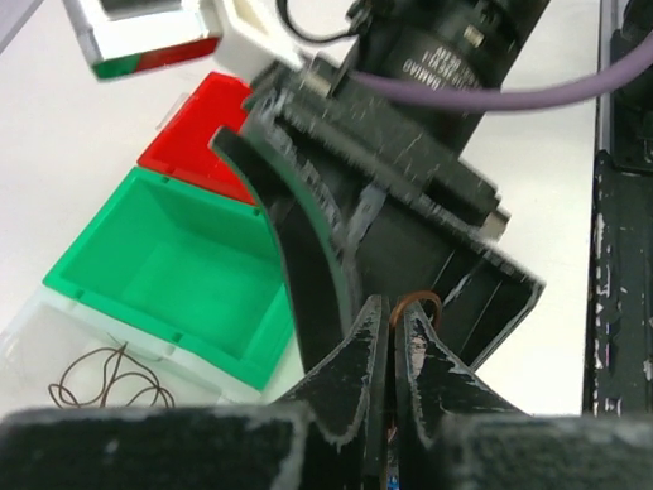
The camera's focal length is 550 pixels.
Could you estimate how much farther pixel [611, 109] is from the camera than pixel [371, 291]? Reply in plain English. -> By about 366 mm.
Tell me: pixel [425, 32] or pixel [603, 407], which is nearer the camera? Reply in plain English. -> Pixel [425, 32], by the look of it.
What distance is pixel [138, 273] from the camera at? Reply in plain English. -> Its depth is about 522 mm.
Estimate how far from the lens pixel [279, 104] is. Reply in plain English. -> It's about 137 mm away.
i need the depth for pixel [206, 369]
Reply in plain English. -> The camera is 399 mm from pixel [206, 369].
Report the point-to-point distance between pixel [425, 32] and pixel [603, 407]. Reply in plain English. -> 346 mm or so.
